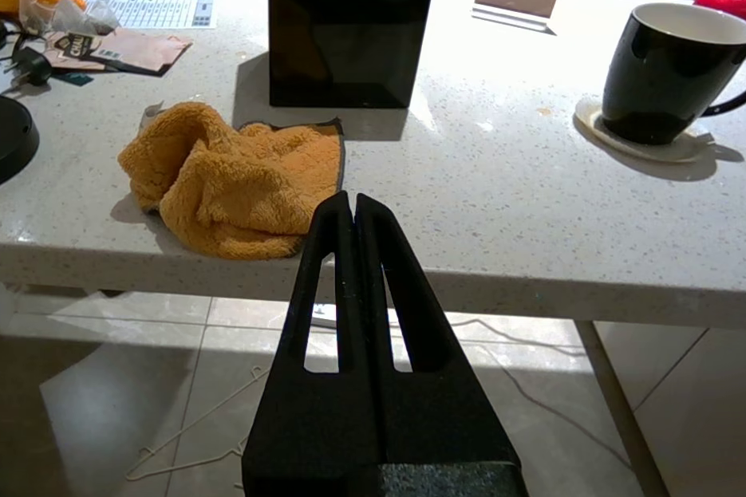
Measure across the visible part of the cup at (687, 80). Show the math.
True size: about 11.5 cm
Edge pixels: (671, 142), (706, 8)
Size in pixels = sqrt((706 - 671)^2 + (142 - 8)^2) = 138 px
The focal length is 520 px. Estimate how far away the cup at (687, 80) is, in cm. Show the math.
Depth = focal length * true size / size in pixels = 520 * 11.5 / 138 = 43.3 cm
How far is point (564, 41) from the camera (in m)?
0.63
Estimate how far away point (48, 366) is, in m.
1.32
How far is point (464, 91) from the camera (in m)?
0.52
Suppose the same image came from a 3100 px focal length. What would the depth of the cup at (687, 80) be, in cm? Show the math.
Depth = focal length * true size / size in pixels = 3100 * 11.5 / 138 = 258.3 cm
